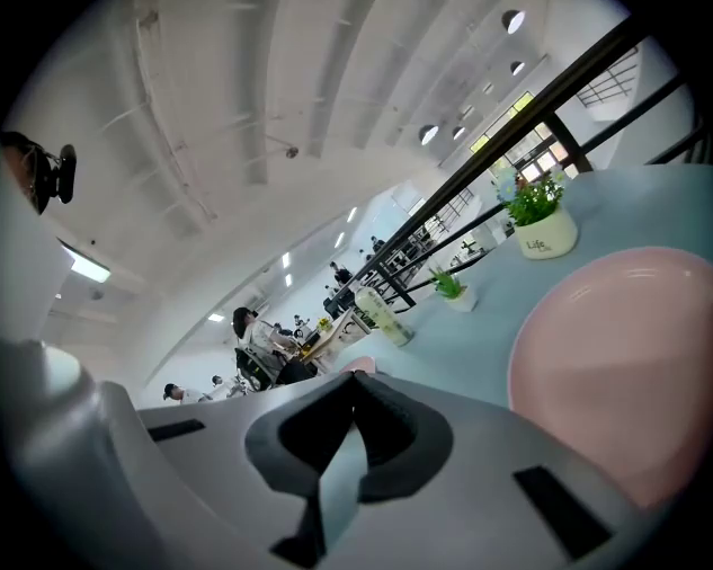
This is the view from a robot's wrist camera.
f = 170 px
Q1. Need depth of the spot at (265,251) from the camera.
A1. I'd say 2.370 meters.

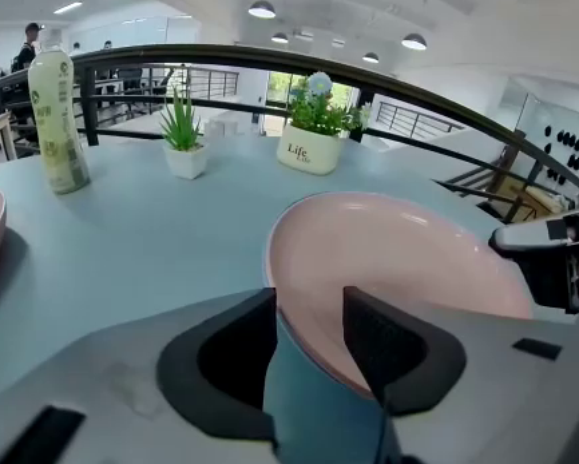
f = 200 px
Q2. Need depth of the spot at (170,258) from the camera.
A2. I'd say 0.180 meters.

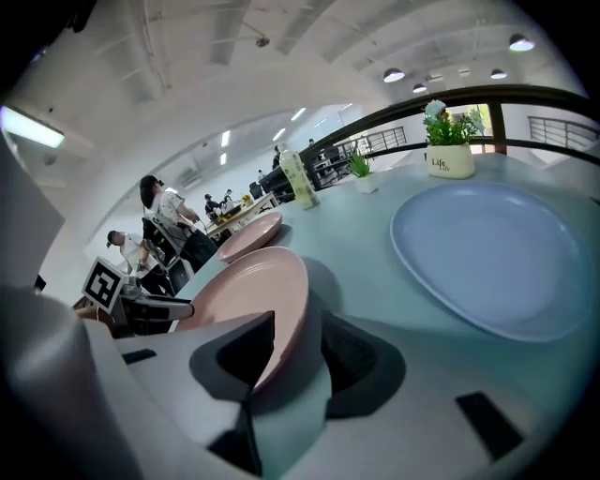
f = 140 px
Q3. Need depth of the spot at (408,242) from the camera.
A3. I'd say 0.141 meters.

